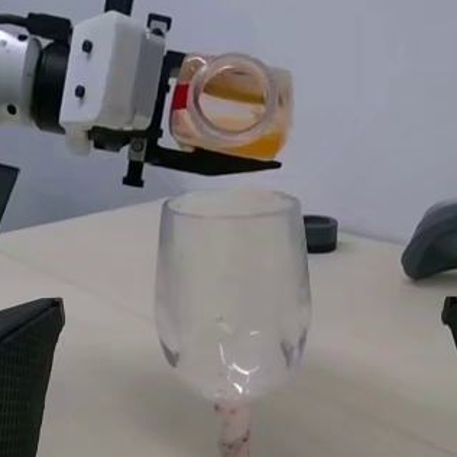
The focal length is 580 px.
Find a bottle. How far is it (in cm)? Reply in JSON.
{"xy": [230, 101], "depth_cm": 26.9}
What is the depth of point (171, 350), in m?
0.250
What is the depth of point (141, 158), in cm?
30.4
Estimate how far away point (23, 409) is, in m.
0.081
